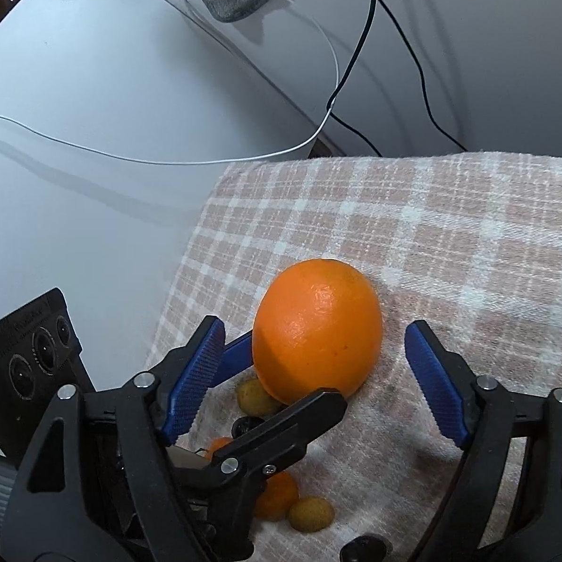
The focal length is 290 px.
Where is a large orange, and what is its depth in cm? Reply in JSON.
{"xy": [317, 331], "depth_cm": 11.7}
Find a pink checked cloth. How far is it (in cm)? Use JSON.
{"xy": [498, 241], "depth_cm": 12.7}
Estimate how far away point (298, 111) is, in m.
0.43
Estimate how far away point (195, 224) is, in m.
0.34
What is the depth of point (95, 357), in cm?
26.2
